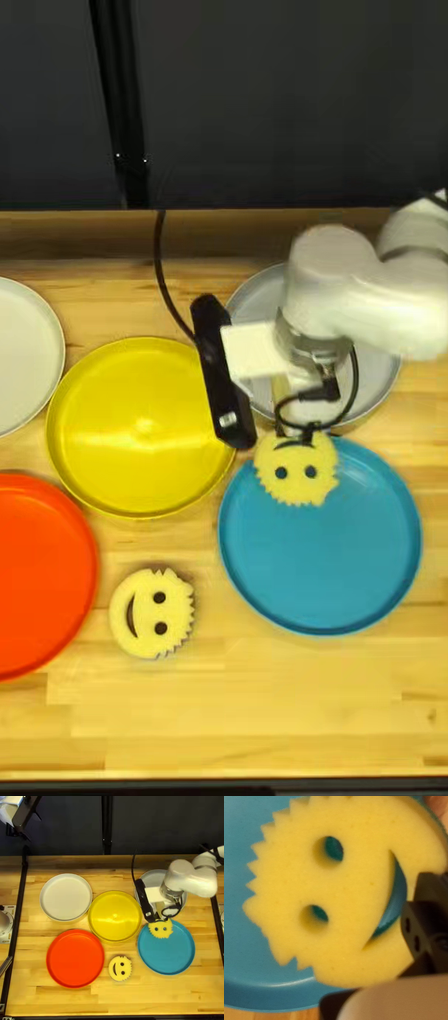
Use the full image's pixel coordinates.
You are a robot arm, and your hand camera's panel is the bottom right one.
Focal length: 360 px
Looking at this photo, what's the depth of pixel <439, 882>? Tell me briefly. 144 millimetres or so.
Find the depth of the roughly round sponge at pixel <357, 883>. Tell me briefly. The roughly round sponge at pixel <357, 883> sits about 169 millimetres away.
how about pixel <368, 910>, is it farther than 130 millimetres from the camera Yes.
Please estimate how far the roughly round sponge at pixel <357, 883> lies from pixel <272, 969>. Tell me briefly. They're about 164 millimetres apart.
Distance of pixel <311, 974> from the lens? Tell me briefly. Roughly 303 millimetres from the viewpoint.
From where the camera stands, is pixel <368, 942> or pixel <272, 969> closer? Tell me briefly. Going with pixel <368, 942>.
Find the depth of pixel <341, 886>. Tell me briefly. Around 172 millimetres.
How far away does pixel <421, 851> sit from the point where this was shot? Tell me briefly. Roughly 158 millimetres.
